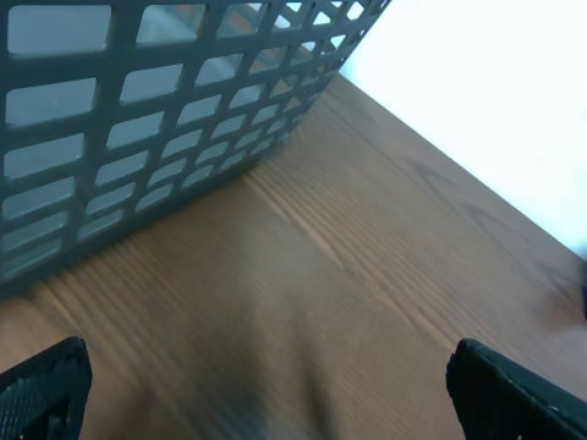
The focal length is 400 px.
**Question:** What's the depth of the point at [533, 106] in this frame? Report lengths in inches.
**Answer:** Roughly 20.7in

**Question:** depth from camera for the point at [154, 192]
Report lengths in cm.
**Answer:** Roughly 22.2cm

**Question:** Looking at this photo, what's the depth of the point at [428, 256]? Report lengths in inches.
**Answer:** Roughly 15.9in

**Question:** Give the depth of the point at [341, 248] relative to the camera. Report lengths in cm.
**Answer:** Roughly 35.1cm

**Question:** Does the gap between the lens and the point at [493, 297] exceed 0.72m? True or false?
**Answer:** False

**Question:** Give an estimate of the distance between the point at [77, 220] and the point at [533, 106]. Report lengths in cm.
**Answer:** Roughly 55.4cm

